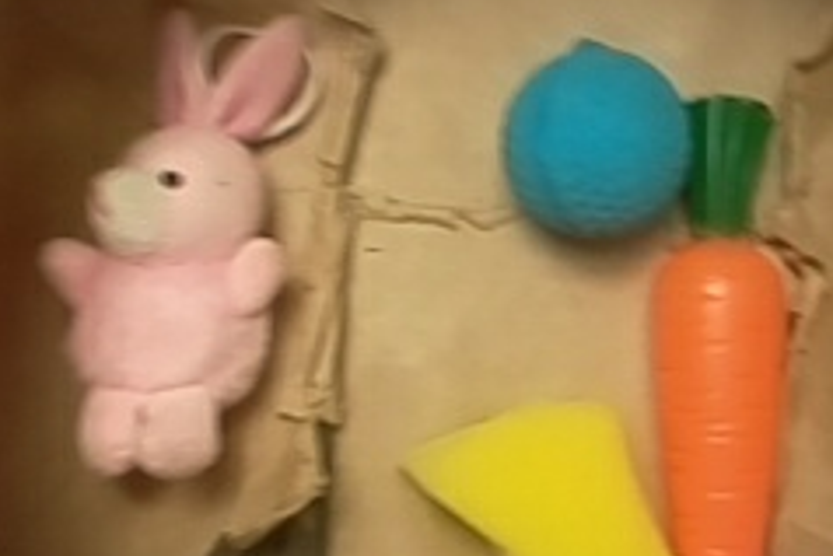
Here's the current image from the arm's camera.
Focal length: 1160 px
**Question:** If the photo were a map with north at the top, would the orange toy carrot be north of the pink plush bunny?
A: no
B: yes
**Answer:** A

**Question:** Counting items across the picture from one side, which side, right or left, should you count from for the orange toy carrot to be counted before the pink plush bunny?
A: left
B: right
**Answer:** B

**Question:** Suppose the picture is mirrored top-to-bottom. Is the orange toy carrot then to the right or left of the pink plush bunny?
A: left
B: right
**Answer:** B

